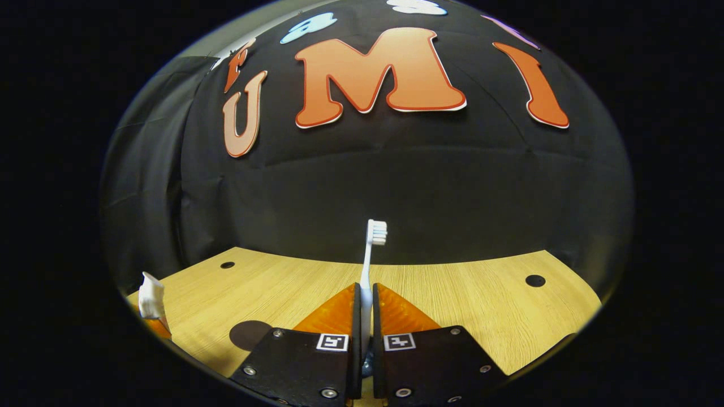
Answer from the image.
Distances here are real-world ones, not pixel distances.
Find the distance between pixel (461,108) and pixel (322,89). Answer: The distance of pixel (461,108) from pixel (322,89) is about 11.6 inches.
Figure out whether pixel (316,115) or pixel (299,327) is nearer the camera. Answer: Out of pixel (299,327) and pixel (316,115), closest to the camera is pixel (299,327).
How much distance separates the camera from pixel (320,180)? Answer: The distance from the camera to pixel (320,180) is 15.7 inches.
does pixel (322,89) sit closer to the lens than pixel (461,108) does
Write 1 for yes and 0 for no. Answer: 0
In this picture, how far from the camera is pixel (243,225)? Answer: Pixel (243,225) appears at a camera distance of 21.5 inches.
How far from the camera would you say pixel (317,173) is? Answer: From the viewpoint of this photo, pixel (317,173) is 15.6 inches away.
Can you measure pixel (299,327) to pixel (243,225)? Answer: The distance from pixel (299,327) to pixel (243,225) is 24.4 inches.
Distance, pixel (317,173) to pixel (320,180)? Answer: The segment joining pixel (317,173) and pixel (320,180) has a length of 0.8 inches.
